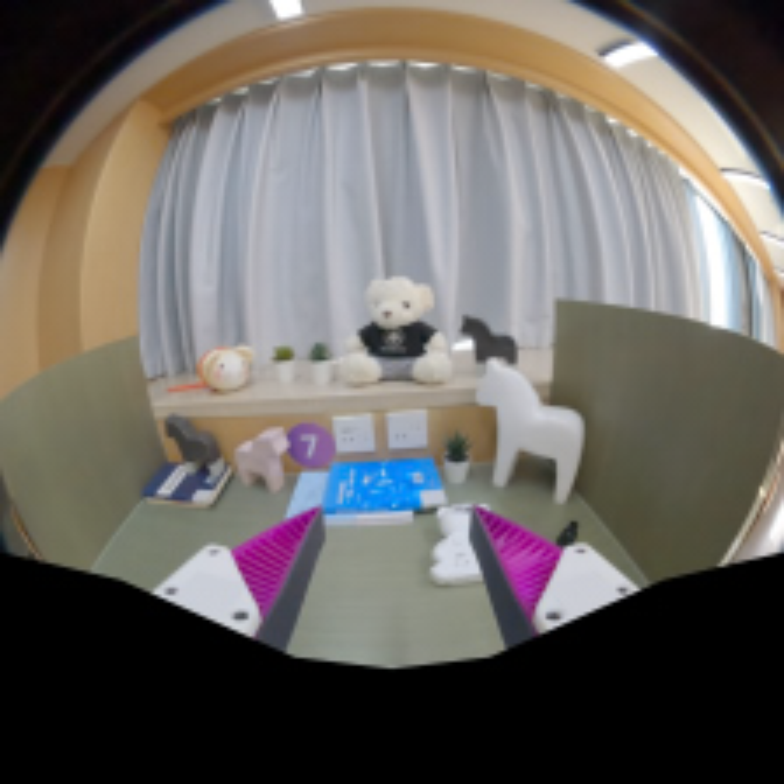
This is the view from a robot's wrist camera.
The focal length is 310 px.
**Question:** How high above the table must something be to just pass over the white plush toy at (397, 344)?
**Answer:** 16 inches

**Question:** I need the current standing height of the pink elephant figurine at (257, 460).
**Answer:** 6 inches

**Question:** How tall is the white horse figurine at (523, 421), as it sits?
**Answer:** 10 inches

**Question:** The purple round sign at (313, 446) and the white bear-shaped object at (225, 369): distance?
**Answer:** 11 inches

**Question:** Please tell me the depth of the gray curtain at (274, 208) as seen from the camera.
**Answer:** 36 inches

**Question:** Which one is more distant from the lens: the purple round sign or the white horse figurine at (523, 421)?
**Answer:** The purple round sign

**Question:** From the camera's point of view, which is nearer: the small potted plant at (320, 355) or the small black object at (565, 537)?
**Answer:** The small black object

